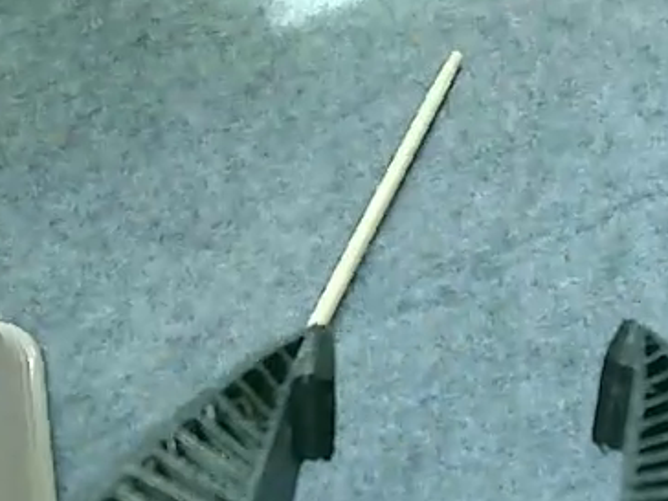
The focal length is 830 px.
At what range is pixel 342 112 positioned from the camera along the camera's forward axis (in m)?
0.28

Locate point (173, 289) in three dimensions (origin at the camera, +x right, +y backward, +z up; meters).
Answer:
(-0.049, -0.263, -0.012)

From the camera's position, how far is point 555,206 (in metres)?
0.26

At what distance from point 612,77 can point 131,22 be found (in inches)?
6.93

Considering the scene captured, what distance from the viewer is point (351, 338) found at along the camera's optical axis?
247 millimetres

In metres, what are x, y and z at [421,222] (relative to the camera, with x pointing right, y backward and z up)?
(0.027, -0.260, 0.009)

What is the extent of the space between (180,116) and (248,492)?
0.21 m

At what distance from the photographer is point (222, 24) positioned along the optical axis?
0.31 m

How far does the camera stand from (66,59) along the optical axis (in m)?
0.31

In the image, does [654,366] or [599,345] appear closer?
[654,366]

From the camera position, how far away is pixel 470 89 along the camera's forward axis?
279 mm

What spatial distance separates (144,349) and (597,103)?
0.17m

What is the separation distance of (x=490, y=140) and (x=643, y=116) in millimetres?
51

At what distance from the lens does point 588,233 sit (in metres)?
0.25

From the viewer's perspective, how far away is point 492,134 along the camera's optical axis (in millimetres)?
270

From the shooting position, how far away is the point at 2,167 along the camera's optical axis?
0.947ft

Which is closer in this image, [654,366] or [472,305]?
[654,366]

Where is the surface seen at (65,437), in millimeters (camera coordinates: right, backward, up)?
(-76, -248, -52)

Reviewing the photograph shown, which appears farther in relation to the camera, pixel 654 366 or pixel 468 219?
pixel 468 219

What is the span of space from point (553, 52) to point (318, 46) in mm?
84

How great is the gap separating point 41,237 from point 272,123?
83 millimetres
